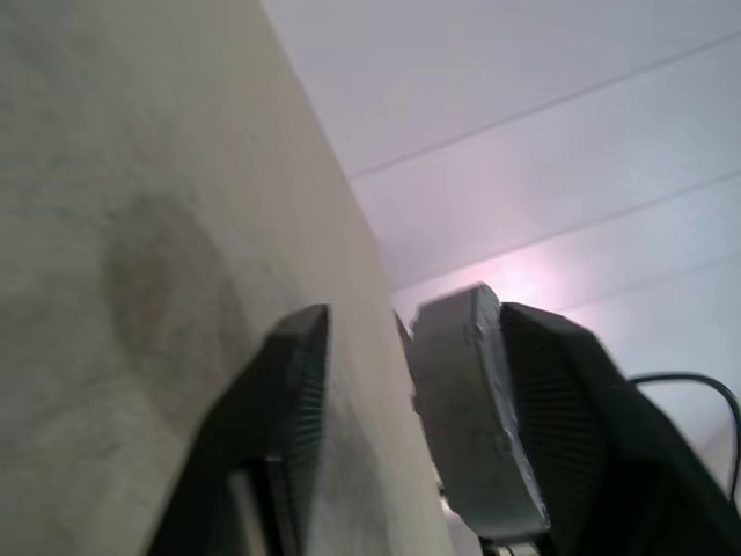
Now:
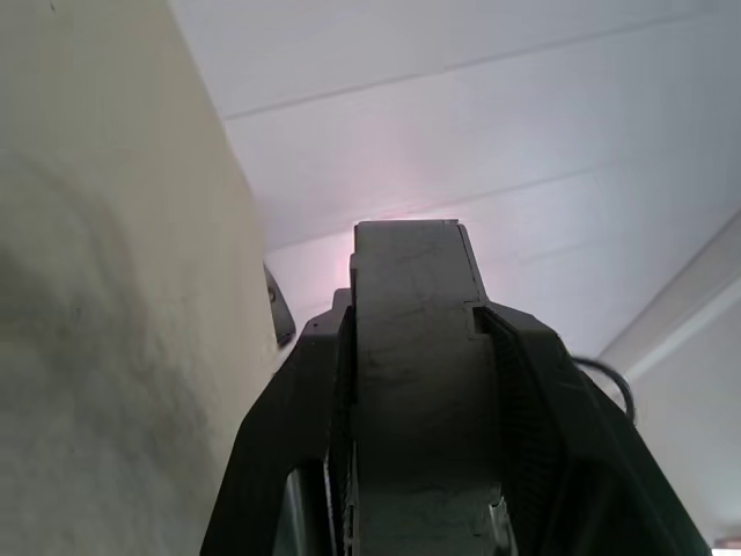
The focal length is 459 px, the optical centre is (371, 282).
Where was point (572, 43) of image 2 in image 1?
[689, 54]
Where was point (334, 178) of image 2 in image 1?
[450, 219]
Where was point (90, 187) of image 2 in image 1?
[282, 263]
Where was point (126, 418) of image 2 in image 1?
[324, 447]
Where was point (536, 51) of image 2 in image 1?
[648, 70]
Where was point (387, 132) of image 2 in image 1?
[499, 170]
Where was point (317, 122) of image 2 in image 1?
[432, 170]
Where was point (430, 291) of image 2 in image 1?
moved
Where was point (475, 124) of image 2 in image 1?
[588, 150]
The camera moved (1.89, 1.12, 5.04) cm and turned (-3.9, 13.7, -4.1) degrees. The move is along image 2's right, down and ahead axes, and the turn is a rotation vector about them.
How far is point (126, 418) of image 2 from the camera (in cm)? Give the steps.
Match in image 1: (324, 447)
Lens distortion: small
With the camera's turn undone = (324, 447) rotated by (3.9, -13.7, 4.1) degrees = (199, 413)
Parallax in x = 199 − 126 = 73 px
Pixels from centre = 199 − 371 = -172 px
Depth = (focal length × move right − pixels from centre × move ahead) ÷ parallax = (459 × 1.89 − (-172) × 5.04) ÷ 73 = (867.51 − (-866.88)) ÷ 73 = 1734.39 ÷ 73 = 23.8 cm
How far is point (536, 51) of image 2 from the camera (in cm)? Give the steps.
Match in image 1: (648, 70)
Lens distortion: small
With the camera's turn undone = (648, 70) rotated by (3.9, -13.7, 4.1) degrees = (535, 72)
Parallax in y = 72 − 51 = 21 px
Pixels from centre = 72 − 282 = -210 px
Depth = (focal length × move down − pixels from centre × move ahead) ÷ parallax = (459 × 1.12 − (-210) × 5.04) ÷ 21 = (514.08 − (-1058.4)) ÷ 21 = 1572.48 ÷ 21 = 74.9 cm
